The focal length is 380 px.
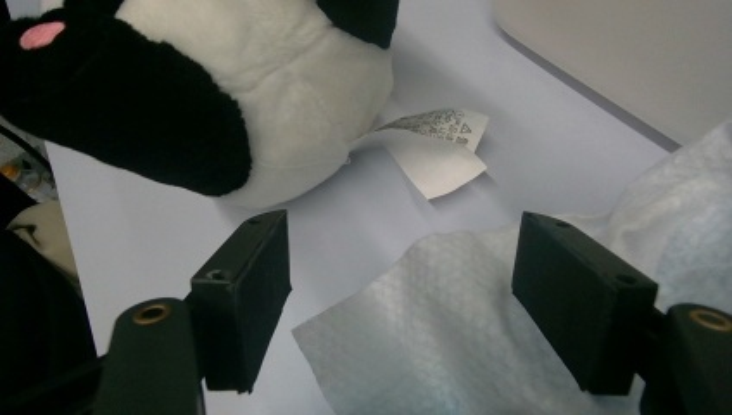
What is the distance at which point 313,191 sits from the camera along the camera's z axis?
216 mm

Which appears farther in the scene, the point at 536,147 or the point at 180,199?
the point at 180,199

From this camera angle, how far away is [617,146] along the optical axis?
195 millimetres

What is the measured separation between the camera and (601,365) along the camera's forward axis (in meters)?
0.069

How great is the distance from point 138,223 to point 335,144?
0.464ft

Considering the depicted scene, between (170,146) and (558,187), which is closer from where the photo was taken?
(170,146)

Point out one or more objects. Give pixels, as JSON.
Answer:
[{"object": "wipe", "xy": [432, 344]}]

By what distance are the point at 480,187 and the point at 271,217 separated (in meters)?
0.133

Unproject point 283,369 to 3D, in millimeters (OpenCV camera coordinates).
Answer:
(-38, 74, 172)

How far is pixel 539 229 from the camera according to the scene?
0.295ft

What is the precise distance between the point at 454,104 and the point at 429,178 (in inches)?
2.16

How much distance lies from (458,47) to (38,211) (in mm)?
419

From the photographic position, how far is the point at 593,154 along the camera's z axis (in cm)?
19.5

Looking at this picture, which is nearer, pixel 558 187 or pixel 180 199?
pixel 558 187

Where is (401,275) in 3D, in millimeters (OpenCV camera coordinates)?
(12, 22, 123)

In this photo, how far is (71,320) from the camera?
11.85 inches

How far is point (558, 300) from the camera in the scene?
81 mm

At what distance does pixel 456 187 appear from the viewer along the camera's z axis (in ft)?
0.659
